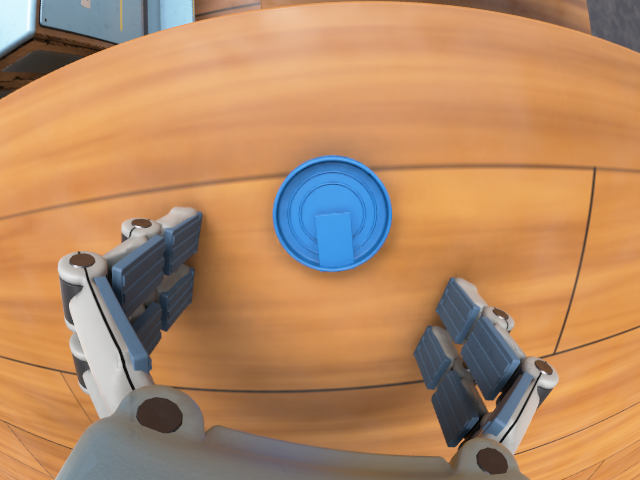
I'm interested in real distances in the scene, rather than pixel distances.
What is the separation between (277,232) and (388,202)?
0.044 metres

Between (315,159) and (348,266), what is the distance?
0.044m

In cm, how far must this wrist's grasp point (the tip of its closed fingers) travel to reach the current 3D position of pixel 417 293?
4.7

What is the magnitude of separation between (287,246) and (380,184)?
0.043 meters

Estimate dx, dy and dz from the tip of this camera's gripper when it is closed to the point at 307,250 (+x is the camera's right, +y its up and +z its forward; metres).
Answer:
(-0.004, 0.020, -0.014)

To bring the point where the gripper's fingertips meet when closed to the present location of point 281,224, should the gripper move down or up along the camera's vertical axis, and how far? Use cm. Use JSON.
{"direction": "up", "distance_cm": 3.0}

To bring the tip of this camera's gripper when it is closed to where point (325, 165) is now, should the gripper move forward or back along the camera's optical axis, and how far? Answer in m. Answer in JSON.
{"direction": "back", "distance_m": 0.026}

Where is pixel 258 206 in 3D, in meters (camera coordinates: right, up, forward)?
(-0.026, 0.014, 0.136)

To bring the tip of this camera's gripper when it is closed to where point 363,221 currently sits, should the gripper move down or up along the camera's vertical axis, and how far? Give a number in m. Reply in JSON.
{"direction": "up", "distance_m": 0.031}

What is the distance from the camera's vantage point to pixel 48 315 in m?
0.160

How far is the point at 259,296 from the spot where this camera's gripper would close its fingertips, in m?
0.027

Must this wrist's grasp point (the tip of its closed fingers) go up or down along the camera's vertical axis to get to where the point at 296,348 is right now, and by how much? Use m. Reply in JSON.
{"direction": "down", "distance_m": 0.031}

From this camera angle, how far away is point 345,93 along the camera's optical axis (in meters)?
0.119

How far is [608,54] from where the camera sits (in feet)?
0.341

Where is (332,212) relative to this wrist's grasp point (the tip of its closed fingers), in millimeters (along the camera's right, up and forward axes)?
(6, 35, -20)

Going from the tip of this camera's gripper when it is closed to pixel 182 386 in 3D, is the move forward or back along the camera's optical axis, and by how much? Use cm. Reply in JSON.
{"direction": "forward", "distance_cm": 2.7}

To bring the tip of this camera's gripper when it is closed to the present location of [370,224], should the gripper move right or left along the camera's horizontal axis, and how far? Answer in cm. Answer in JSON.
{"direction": "right", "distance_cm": 2.1}

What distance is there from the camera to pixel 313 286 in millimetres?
148

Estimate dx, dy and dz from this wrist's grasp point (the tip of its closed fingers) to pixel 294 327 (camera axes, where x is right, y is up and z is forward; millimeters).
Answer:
(-11, -18, 9)

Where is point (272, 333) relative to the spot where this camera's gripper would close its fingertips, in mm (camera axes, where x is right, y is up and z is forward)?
(-22, -22, 11)
